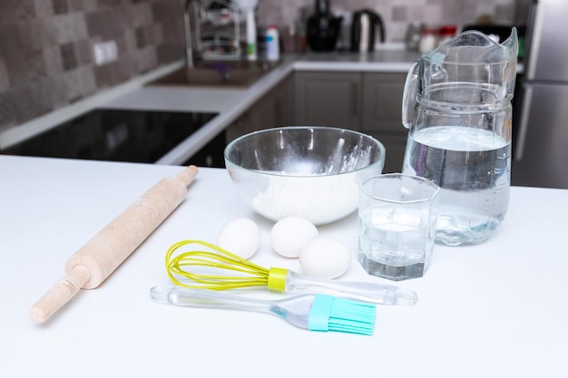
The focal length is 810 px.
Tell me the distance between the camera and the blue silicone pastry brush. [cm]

84.4 centimetres

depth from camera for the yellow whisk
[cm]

88.0 centimetres

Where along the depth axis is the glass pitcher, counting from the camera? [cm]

96.6 centimetres

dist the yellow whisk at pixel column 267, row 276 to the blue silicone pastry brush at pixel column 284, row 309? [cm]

5.1 centimetres

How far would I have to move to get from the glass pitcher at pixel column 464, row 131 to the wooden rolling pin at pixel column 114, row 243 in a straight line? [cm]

43.0 centimetres

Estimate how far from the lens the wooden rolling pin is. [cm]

92.0 centimetres

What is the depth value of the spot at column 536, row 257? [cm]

94.3 centimetres

